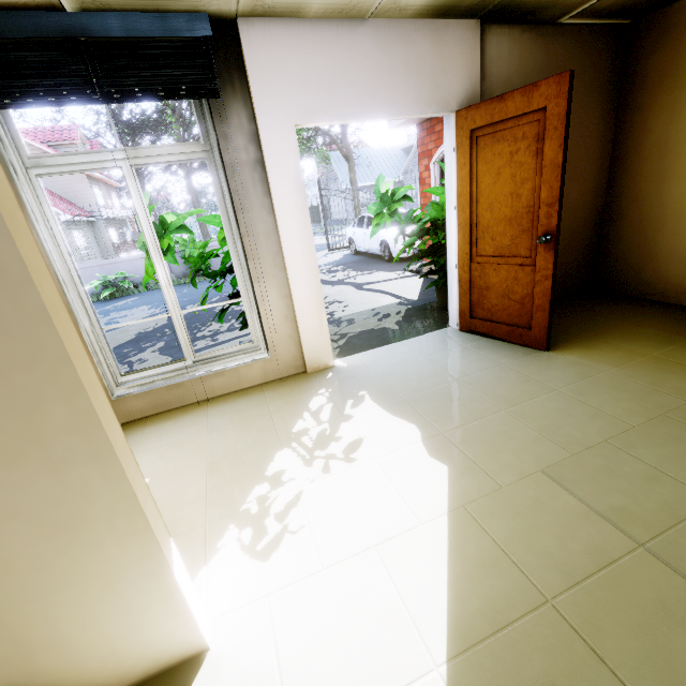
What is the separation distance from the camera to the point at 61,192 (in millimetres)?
23984

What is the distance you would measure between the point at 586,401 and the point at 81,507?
2.78 metres

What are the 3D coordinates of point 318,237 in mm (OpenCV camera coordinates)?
(-1677, -7339, 23844)

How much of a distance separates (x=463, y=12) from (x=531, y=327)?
266 centimetres

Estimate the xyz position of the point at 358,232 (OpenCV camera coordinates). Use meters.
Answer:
(0.55, -3.93, 12.15)

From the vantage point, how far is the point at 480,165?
306 centimetres

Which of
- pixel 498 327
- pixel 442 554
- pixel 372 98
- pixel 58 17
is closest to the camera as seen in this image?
pixel 442 554

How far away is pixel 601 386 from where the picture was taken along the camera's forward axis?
2.49m

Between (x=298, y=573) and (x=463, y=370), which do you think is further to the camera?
(x=463, y=370)

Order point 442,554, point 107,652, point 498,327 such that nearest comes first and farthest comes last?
point 107,652
point 442,554
point 498,327

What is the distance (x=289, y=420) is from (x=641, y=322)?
11.6 feet

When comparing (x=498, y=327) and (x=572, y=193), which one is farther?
(x=572, y=193)

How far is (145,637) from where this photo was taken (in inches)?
46.3

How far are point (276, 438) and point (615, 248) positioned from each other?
4.47 metres

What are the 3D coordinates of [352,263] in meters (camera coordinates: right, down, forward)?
(0.30, -2.66, 11.45)

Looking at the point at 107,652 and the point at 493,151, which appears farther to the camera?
the point at 493,151

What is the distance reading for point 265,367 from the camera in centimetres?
325

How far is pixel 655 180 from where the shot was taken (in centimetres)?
358

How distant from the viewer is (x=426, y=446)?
2.17 metres

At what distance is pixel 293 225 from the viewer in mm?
2908

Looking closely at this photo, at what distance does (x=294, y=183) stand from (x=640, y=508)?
118 inches

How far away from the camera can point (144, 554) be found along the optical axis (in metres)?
1.08

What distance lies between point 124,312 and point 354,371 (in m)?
8.44
